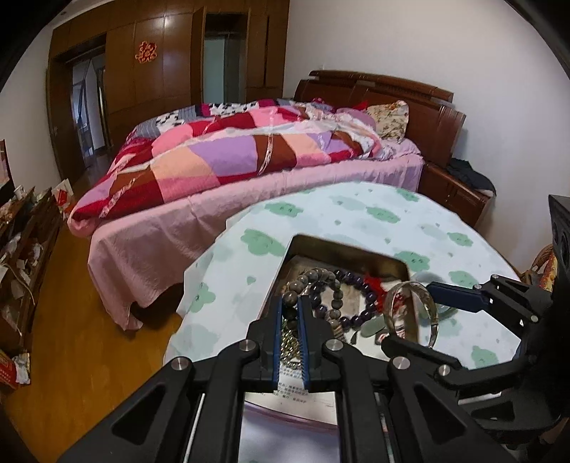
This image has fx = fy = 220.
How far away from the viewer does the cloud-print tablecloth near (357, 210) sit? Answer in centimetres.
Approx. 39.1 cm.
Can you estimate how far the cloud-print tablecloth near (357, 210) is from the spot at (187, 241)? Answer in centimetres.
Approx. 56.4 cm.
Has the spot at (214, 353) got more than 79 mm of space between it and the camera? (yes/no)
Yes.
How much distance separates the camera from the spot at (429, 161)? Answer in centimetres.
Approx. 128.0 cm.
